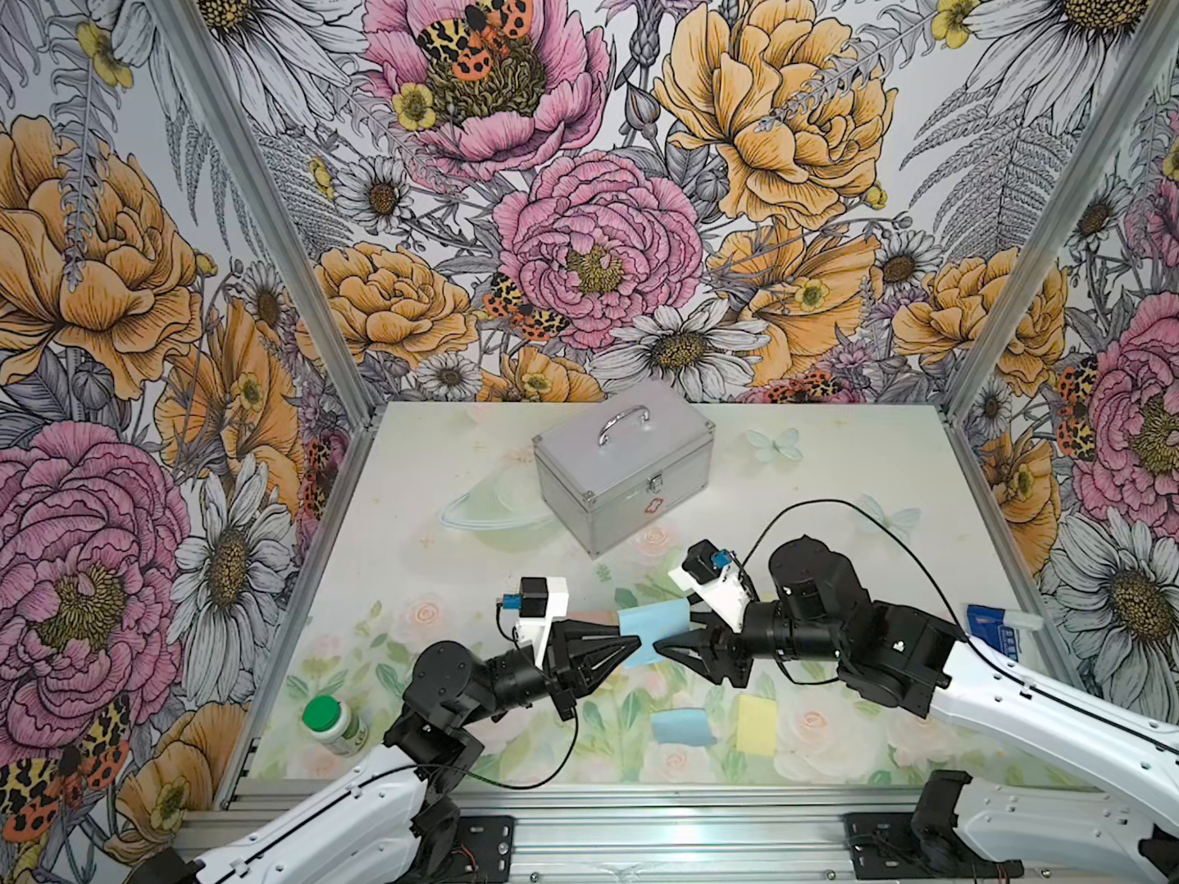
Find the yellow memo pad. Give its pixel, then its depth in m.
(757, 731), 0.851 m
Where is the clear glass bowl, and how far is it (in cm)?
(512, 512), 108.0 cm
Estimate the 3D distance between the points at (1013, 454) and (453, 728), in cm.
102.3
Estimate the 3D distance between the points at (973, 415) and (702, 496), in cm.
58.6
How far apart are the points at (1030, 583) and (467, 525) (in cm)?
95.8
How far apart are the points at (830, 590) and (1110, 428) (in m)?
0.632
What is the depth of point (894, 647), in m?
0.531
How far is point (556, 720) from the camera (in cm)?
85.7
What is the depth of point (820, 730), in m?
0.853
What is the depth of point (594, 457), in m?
0.962
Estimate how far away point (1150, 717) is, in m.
0.816
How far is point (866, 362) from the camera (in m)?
1.203
